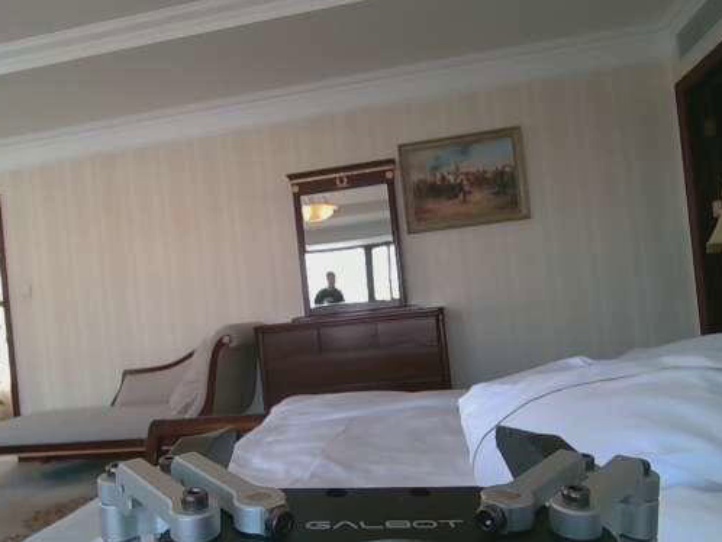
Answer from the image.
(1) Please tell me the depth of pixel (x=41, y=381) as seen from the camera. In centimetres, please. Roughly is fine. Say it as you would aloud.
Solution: four hundred seventeen centimetres
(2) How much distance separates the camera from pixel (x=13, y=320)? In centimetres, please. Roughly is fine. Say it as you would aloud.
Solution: four hundred twenty-two centimetres
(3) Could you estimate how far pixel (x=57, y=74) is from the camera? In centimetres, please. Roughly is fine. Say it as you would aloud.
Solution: three hundred thirty-four centimetres
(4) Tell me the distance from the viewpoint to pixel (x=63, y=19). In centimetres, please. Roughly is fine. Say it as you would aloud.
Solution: three hundred centimetres
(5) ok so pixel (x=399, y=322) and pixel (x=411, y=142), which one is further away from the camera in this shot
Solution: pixel (x=411, y=142)
